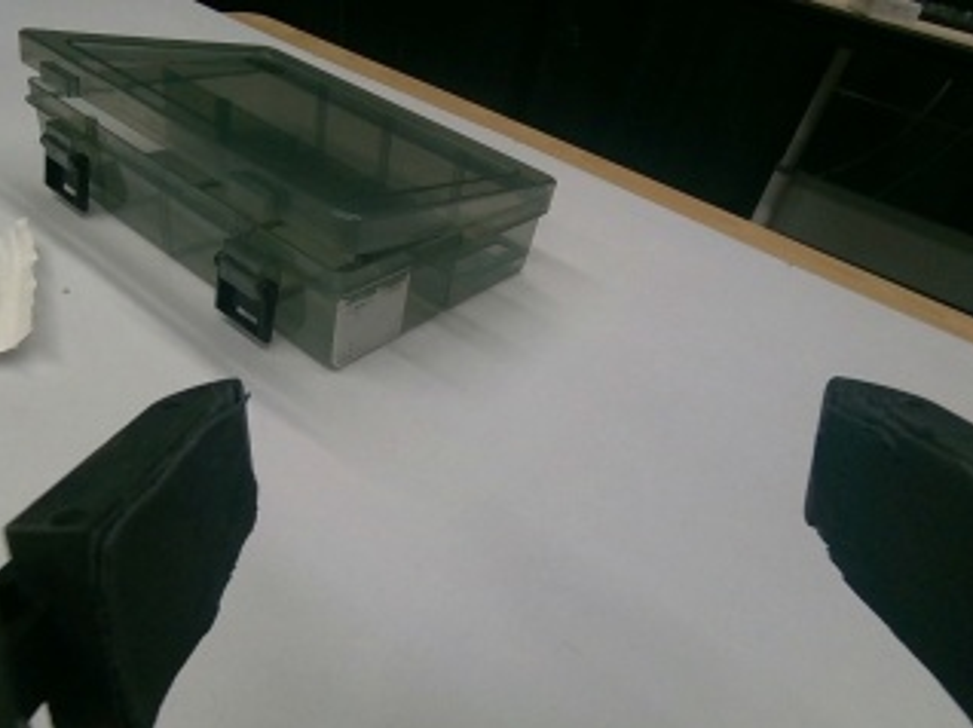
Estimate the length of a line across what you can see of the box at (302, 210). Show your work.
True span ≈ 20.9 cm
Endpoints: (31, 86), (479, 291)
Span in the image = sqrt((479 - 31)^2 + (291 - 86)^2) = 493 px
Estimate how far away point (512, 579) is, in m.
0.184
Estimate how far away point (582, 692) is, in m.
0.162
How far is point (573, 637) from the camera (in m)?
0.174
